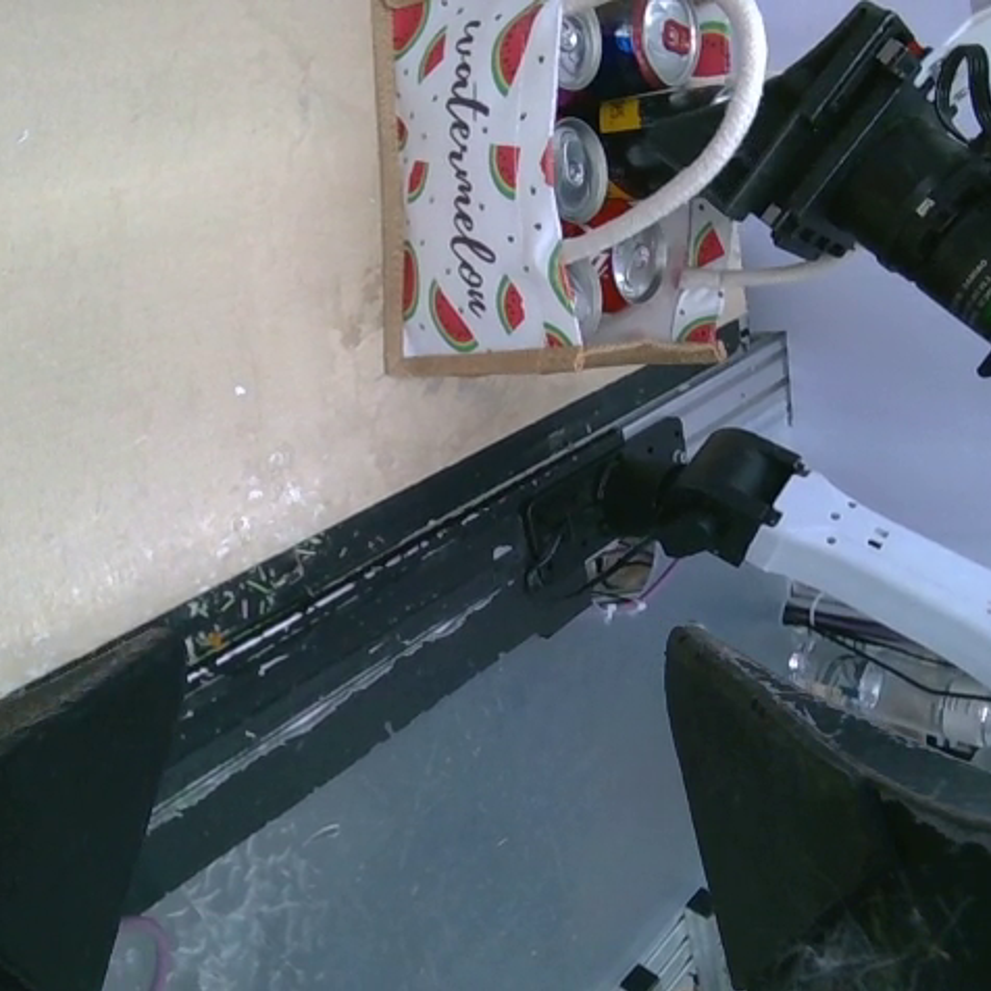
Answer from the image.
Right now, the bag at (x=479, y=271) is 0.322 meters from the gripper tips.
